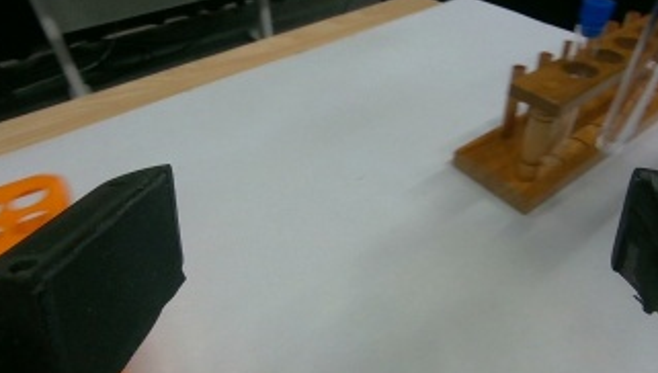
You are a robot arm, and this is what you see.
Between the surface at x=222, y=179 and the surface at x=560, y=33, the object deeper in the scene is the surface at x=560, y=33.
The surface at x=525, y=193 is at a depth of 287mm.
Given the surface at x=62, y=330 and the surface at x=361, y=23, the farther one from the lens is the surface at x=361, y=23.
